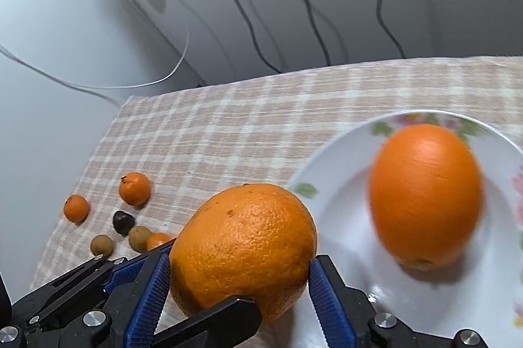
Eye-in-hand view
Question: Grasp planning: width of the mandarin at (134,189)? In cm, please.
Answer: 4 centimeters

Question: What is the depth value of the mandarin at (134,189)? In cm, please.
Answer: 32 centimeters

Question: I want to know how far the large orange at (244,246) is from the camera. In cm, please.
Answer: 11 centimeters

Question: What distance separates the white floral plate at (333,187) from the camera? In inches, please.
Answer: 8 inches

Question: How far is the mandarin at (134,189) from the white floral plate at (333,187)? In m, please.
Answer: 0.21 meters

